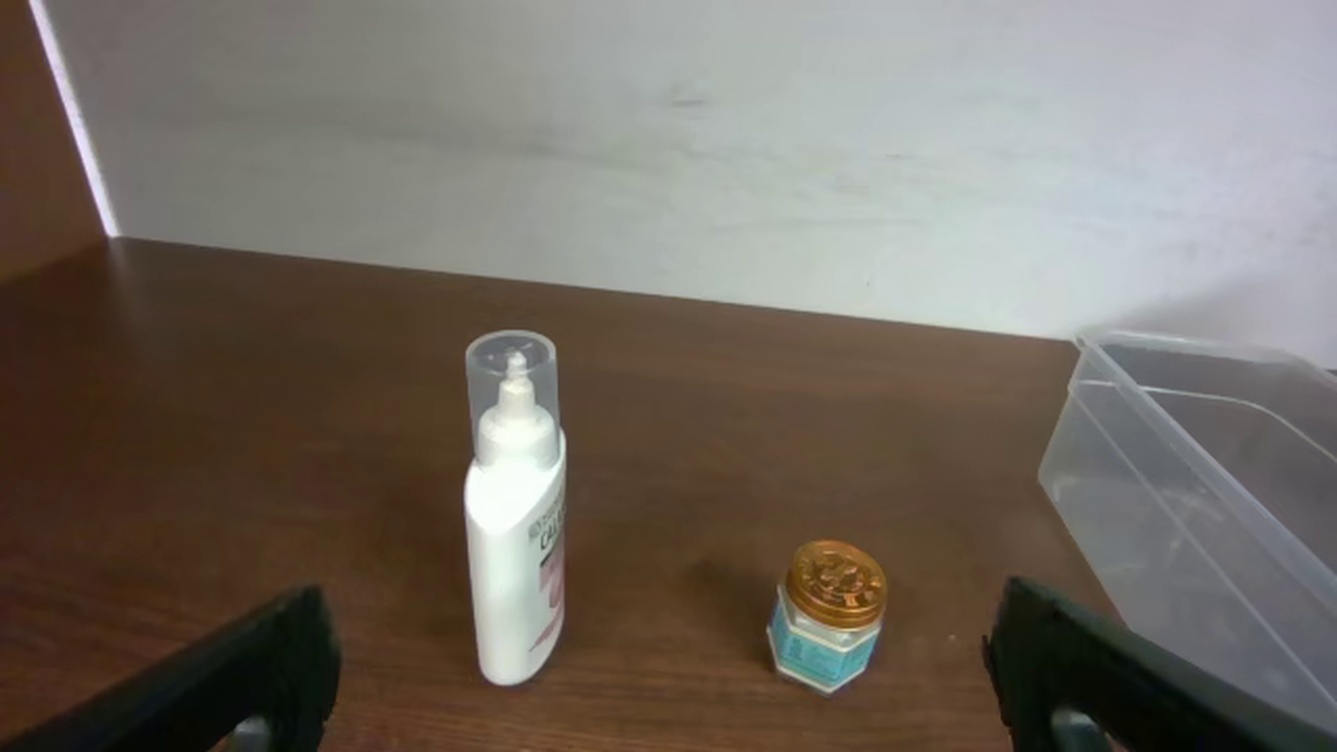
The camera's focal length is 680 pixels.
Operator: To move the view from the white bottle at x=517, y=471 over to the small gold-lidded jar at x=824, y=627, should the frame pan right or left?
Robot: right
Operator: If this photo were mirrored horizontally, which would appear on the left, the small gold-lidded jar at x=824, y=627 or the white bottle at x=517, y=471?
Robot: the small gold-lidded jar
